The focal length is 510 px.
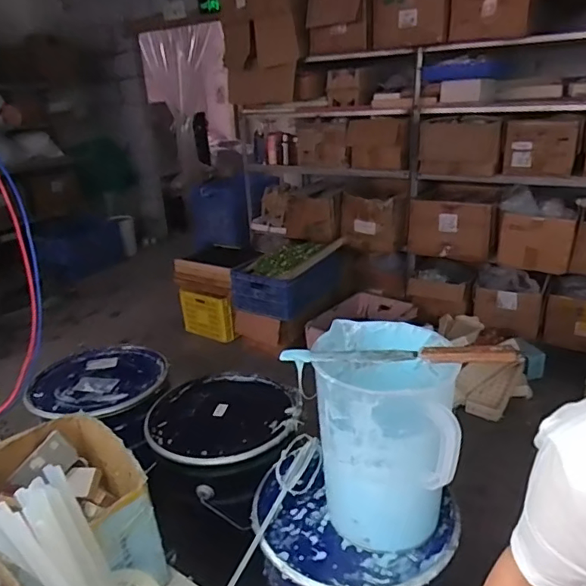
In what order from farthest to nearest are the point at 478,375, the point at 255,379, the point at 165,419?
the point at 478,375
the point at 255,379
the point at 165,419

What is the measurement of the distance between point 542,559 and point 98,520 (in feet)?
1.722

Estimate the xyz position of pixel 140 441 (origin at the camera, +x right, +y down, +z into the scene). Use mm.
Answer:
(-311, 304, 1034)

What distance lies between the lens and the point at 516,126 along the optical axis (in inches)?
100.17

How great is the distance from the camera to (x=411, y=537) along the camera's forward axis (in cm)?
68.9

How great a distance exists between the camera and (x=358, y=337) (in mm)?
757

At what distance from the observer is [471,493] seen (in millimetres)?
2568

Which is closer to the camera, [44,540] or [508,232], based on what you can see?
[44,540]

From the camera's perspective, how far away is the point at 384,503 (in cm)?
68.3

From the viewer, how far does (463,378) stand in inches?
92.63

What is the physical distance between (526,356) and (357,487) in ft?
7.206

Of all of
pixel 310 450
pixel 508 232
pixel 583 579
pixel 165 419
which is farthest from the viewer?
pixel 508 232

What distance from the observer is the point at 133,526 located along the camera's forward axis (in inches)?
26.63

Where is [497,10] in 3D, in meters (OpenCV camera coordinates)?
(0.966, -1.336, 2.401)

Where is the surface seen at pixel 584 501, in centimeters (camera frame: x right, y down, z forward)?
(27.8, 19.8, 48.2)

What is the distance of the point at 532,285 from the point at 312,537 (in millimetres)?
2318

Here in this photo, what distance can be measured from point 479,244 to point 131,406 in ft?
7.353

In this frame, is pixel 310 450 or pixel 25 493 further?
pixel 310 450

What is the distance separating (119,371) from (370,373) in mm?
662

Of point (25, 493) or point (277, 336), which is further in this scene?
point (277, 336)

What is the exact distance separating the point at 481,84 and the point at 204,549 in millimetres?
2411

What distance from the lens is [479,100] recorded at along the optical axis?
2577mm

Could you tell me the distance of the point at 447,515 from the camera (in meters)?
0.731
